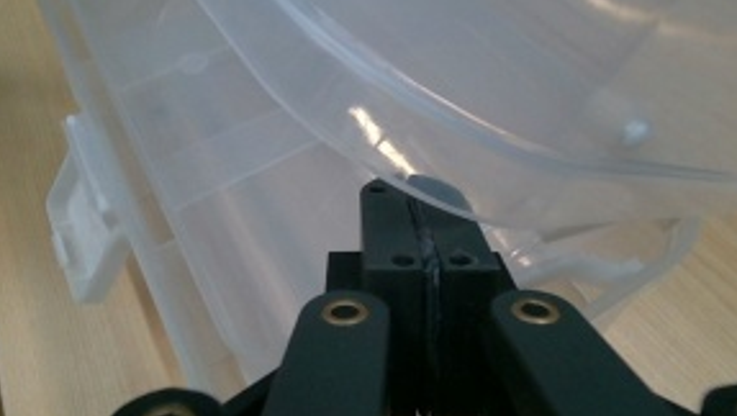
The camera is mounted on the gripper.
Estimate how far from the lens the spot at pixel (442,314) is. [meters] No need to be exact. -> 0.08 meters
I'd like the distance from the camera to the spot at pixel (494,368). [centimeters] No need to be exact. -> 7 centimeters
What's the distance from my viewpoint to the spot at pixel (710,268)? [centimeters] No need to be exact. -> 30 centimeters
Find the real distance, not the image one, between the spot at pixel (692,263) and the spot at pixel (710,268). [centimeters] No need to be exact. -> 1 centimeter
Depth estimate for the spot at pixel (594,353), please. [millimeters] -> 63 millimeters
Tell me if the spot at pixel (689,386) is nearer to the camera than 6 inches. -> nope
